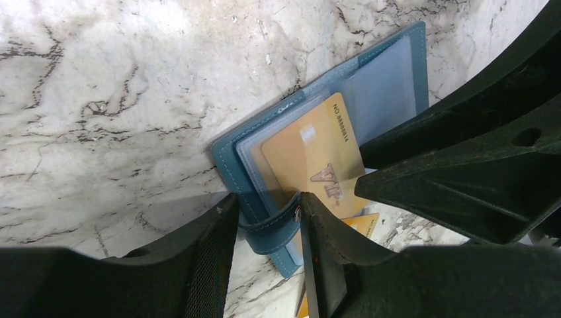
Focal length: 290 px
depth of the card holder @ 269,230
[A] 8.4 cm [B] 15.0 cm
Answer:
B
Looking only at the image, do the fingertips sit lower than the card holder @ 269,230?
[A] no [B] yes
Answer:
A
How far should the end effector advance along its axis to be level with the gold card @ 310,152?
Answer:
2.4 cm.
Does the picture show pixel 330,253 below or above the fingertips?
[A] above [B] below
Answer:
B
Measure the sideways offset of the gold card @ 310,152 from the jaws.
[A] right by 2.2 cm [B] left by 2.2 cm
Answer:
A
